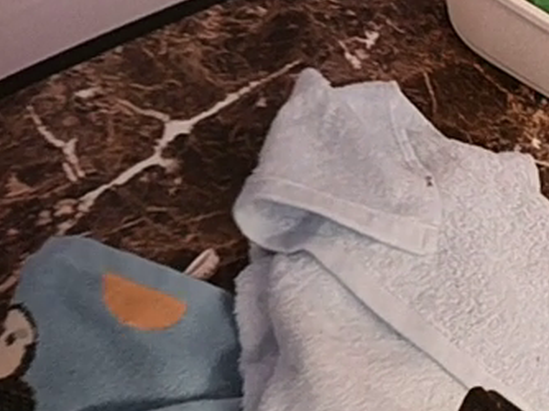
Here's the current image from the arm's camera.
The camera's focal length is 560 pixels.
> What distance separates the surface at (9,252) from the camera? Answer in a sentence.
The range from the camera to the surface at (9,252) is 0.291 m.
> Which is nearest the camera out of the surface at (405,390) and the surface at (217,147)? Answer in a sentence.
Weighing the surface at (405,390) against the surface at (217,147) for camera distance, the nearer is the surface at (405,390).
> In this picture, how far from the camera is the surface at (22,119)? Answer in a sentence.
The camera is separated from the surface at (22,119) by 0.335 m.
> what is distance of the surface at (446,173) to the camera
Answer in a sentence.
Seen from the camera, the surface at (446,173) lies at a depth of 0.291 m.
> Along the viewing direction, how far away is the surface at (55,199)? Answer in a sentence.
The camera sees the surface at (55,199) at a depth of 0.310 m.
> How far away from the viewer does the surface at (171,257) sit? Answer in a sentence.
The estimated depth of the surface at (171,257) from the camera is 0.302 m.
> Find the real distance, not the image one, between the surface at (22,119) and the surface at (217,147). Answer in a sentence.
The segment joining the surface at (22,119) and the surface at (217,147) has a length of 0.130 m.
